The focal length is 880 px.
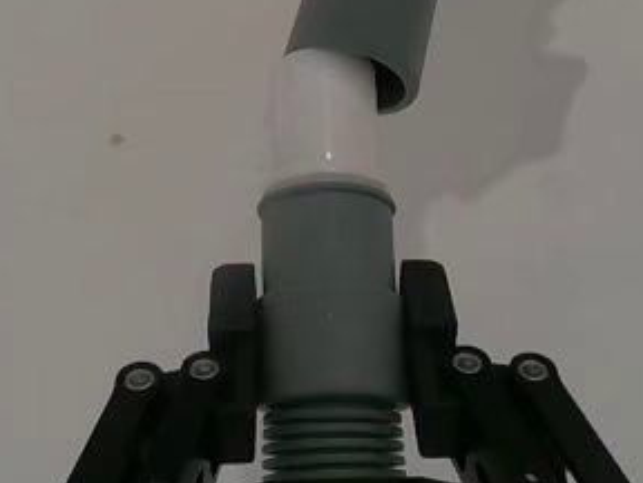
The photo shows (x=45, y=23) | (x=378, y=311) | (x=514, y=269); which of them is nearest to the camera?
(x=378, y=311)

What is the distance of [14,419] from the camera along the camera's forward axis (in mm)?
293

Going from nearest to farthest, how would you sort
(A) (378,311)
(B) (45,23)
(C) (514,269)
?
(A) (378,311)
(C) (514,269)
(B) (45,23)

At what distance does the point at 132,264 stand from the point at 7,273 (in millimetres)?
51

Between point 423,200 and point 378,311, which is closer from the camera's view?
point 378,311

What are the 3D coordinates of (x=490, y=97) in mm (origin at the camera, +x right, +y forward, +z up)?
(60, 311, 51)

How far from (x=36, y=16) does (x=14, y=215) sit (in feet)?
0.356

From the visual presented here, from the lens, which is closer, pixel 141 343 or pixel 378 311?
pixel 378 311

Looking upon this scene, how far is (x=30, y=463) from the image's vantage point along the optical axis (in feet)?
0.931

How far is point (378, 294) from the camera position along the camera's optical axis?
0.505 ft

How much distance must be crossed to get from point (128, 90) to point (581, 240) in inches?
7.47

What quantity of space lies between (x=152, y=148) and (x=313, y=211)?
0.194 meters

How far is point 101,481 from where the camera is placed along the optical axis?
0.128 m

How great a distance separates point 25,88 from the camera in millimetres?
371

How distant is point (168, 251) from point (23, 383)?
66 mm

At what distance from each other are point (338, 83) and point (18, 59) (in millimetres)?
260

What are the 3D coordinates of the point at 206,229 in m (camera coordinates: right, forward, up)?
(-0.041, 0.313, 0.005)

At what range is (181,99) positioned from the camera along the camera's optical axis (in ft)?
1.137

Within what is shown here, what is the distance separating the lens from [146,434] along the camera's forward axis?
13.9cm

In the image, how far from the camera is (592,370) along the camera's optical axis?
25.5cm

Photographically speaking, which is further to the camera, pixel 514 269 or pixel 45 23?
pixel 45 23

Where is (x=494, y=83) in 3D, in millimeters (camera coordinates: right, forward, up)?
(62, 313, 56)

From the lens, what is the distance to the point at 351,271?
15.4 cm
